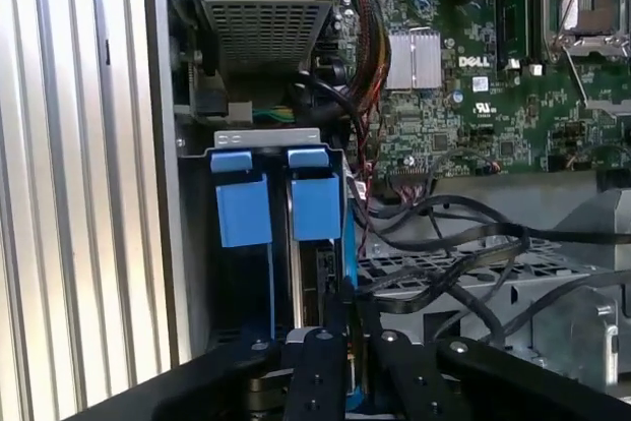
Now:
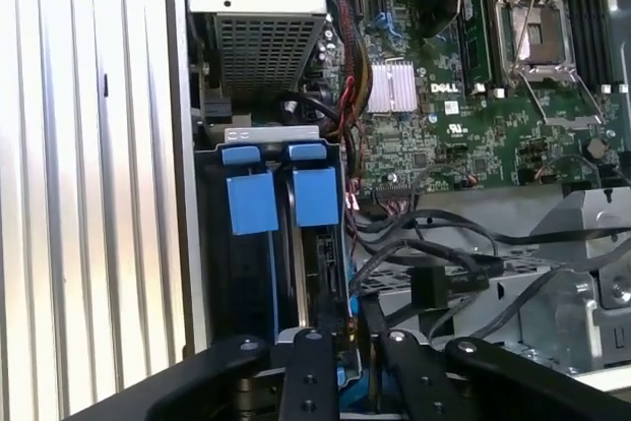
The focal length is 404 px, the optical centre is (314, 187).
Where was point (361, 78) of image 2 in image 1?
[377, 59]
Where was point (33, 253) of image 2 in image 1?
[39, 228]
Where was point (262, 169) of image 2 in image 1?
[256, 175]
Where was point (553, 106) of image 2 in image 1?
[597, 83]
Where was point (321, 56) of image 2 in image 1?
[337, 25]
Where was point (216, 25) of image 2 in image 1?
[206, 10]
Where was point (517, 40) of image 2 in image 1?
[564, 6]
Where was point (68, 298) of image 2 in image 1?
[76, 273]
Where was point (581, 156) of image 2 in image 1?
[623, 140]
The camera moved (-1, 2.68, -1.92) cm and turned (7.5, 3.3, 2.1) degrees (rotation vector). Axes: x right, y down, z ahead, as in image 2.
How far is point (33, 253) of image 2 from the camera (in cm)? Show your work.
Match in image 1: (39, 228)
Lens distortion: small
Without the rotation = (39, 228) rotated by (-7.5, -3.3, -2.1) degrees = (-1, 297)
Shift in y = 297 - 253 = 44 px
Pixels from centre = 297 - 187 = 110 px
Depth = (focal length · move down - pixels from centre · move ahead) / shift = (404 · 2.68 - 110 · (-1.92)) / 44 = (1082.72 - (-211.2)) / 44 = 1293.92 / 44 = 29.4 cm
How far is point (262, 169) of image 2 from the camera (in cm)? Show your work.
Match in image 1: (256, 175)
Lens distortion: small
Without the rotation = (256, 175) rotated by (-7.5, -3.3, -2.1) degrees = (232, 231)
Shift in y = 231 - 169 = 62 px
Pixels from centre = 231 - 187 = 44 px
Depth = (focal length · move down - pixels from centre · move ahead) / shift = (404 · 2.68 - 44 · (-1.92)) / 62 = (1082.72 - (-84.48)) / 62 = 1167.2 / 62 = 18.8 cm
